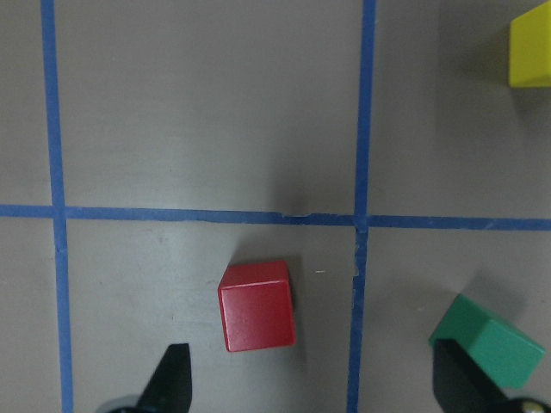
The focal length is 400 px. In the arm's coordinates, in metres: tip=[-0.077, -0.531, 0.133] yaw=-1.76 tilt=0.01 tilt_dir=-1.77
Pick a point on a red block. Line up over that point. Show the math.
Red block: pixel (253, 290)
Where the gripper would land: (291, 257)
Offset right in the image ≈ -0.029 m
Offset up in the image ≈ -0.011 m
Image right, in the arm's axes = (cos(yaw), sin(yaw)) = (cos(-1.76), sin(-1.76)) = (-0.188, -0.982)
Image up, in the arm's axes = (-sin(yaw), cos(yaw)) = (0.982, -0.188)
Move = offset right · image right + offset up · image up = -0.029 · (-0.188, -0.982) + (-0.011) · (0.982, -0.188) = (-0.005, 0.031) m
New position = tip + move = (-0.077, -0.531) + (-0.005, 0.031) = (-0.082, -0.500) m
Length of the move = √((-0.005)² + 0.031²) = 0.031 m
Lined up before the move (within 0.02 m)? 0.031 ≥ 0.02, so no
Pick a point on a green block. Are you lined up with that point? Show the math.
Green block: pixel (505, 353)
Where the gripper would land: (291, 257)
Offset right in the image ≈ 0.147 m
Offset up in the image ≈ -0.060 m
Image right, in the arm's axes = (cos(yaw), sin(yaw)) = (cos(-1.76), sin(-1.76)) = (-0.188, -0.982)
Image up, in the arm's axes = (-sin(yaw), cos(yaw)) = (0.982, -0.188)
Move = offset right · image right + offset up · image up = 0.147 · (-0.188, -0.982) + (-0.060) · (0.982, -0.188) = (-0.087, -0.133) m
New position = tip + move = (-0.077, -0.531) + (-0.087, -0.133) = (-0.164, -0.664) m
Length of the move = √((-0.087)² + (-0.133)²) = 0.159 m
Lined up (within 0.02 m)? 0.159 ≥ 0.02, so no
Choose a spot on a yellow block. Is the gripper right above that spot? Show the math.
Yellow block: pixel (530, 29)
Where the gripper would land: (291, 257)
Offset right in the image ≈ 0.165 m
Offset up in the image ≈ 0.163 m
Image right, in the arm's axes = (cos(yaw), sin(yaw)) = (cos(-1.76), sin(-1.76)) = (-0.188, -0.982)
Image up, in the arm's axes = (-sin(yaw), cos(yaw)) = (0.982, -0.188)
Move = offset right · image right + offset up · image up = 0.165 · (-0.188, -0.982) + 0.163 · (0.982, -0.188) = (0.129, -0.193) m
New position = tip + move = (-0.077, -0.531) + (0.129, -0.193) = (0.052, -0.724) m
Length of the move = √(0.129² + (-0.193)²) = 0.232 m
Lined up (within 0.02 m)? 0.232 ≥ 0.02, so no
